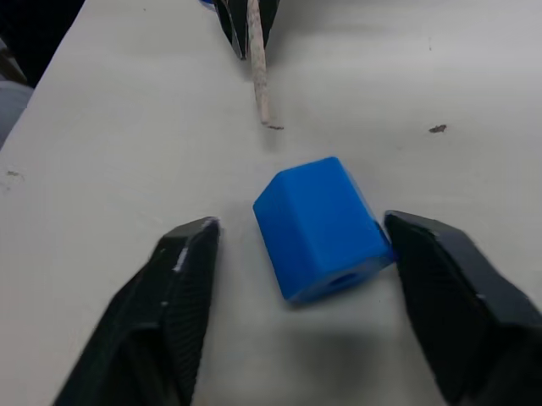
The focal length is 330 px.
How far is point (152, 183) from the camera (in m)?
0.114
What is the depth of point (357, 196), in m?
0.088
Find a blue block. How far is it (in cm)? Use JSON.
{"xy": [326, 243], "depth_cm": 8.0}
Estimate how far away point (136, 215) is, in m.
0.108
